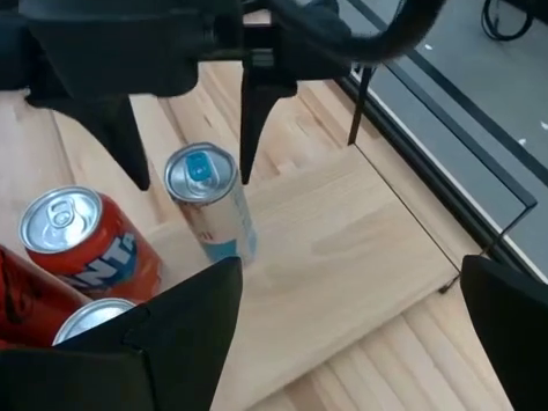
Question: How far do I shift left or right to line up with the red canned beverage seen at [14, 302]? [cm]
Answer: 22.4 cm left

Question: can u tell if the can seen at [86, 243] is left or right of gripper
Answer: left

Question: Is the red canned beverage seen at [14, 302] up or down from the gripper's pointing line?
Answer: down

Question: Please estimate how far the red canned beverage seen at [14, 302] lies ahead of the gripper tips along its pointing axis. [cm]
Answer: about 12.3 cm

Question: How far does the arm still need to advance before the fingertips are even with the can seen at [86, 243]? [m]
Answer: about 0.132 m

